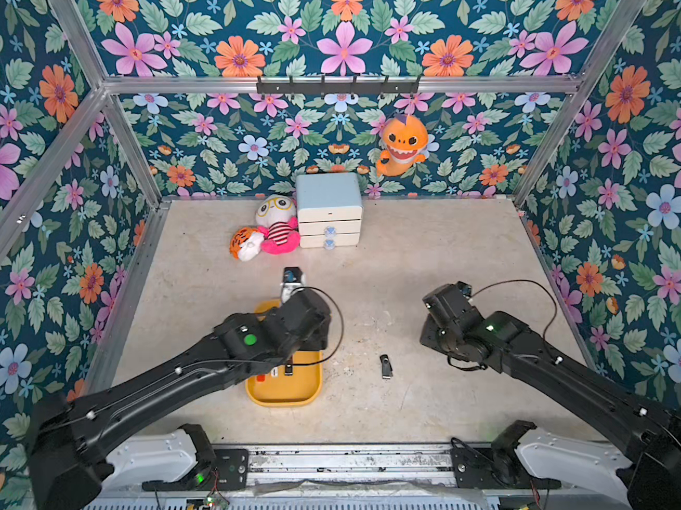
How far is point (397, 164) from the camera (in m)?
1.068
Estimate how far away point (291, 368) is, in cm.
87.9
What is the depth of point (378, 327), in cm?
94.9
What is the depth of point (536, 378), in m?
0.528
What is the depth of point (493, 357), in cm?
57.1
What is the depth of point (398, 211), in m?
1.211
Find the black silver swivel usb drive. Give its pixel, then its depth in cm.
(387, 367), 88.0 cm
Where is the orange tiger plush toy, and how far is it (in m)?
(246, 242), 1.036 m
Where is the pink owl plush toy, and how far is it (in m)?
(279, 233), 1.062 m
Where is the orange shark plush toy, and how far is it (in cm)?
(406, 142), 98.8 cm
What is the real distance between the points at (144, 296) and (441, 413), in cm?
77.8
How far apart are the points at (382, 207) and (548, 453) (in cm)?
76.9
